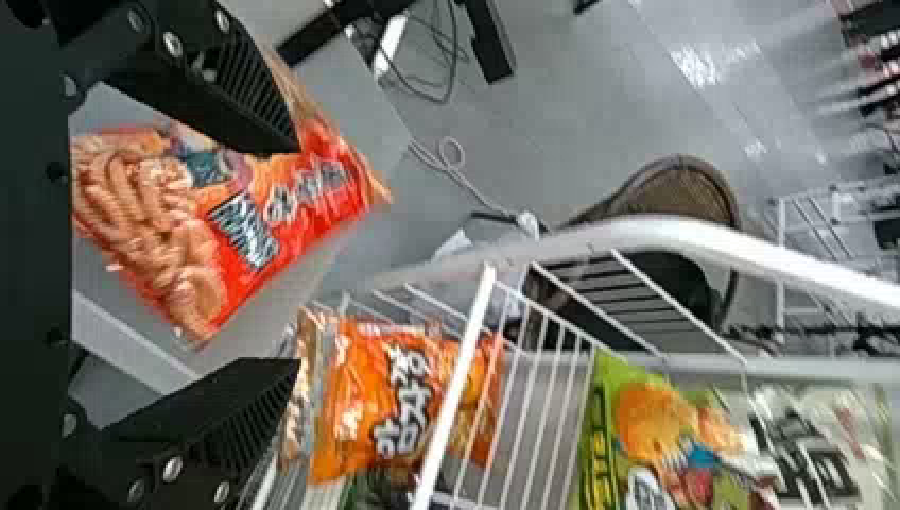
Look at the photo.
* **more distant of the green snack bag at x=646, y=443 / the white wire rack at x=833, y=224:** the white wire rack
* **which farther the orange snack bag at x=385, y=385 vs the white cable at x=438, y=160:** the white cable
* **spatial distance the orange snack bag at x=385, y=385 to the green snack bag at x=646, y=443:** 255 millimetres
